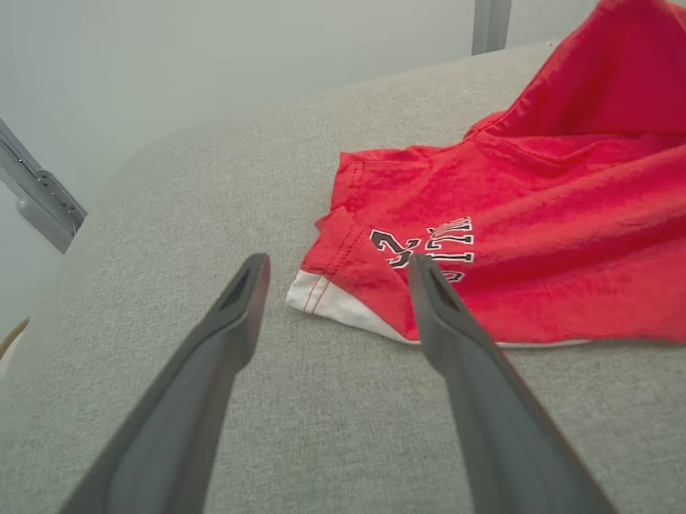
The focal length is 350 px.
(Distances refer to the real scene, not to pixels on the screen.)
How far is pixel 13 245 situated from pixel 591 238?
2.740ft

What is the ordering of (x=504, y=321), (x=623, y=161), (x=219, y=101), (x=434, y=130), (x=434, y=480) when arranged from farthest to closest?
(x=219, y=101) > (x=434, y=130) > (x=623, y=161) > (x=504, y=321) > (x=434, y=480)

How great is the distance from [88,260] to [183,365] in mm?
289

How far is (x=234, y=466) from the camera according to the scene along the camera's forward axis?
166mm

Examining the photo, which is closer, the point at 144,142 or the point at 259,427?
the point at 259,427

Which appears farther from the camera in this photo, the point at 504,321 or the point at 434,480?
the point at 504,321

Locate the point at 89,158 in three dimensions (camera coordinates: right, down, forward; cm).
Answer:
(-56.7, -22.2, 72.8)

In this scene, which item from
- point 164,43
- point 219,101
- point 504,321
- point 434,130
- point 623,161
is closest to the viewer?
point 504,321

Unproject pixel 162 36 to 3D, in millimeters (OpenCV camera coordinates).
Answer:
(-329, -405, 593)

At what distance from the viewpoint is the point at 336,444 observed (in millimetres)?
166

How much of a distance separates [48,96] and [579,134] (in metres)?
0.868

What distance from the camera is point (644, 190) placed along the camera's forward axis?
184 mm

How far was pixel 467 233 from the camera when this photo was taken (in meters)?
0.189

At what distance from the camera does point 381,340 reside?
0.192 metres

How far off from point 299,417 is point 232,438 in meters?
0.035

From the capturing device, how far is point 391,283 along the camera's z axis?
0.182m

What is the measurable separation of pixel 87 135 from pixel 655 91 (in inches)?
35.20

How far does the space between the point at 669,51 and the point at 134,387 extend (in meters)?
0.360

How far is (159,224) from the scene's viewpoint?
29.2cm

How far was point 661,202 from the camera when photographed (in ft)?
0.594

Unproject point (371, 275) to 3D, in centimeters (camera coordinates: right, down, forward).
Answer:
(1.4, 0.9, 18.3)

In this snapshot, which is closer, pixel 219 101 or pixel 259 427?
pixel 259 427

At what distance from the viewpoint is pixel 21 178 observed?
25.11 inches
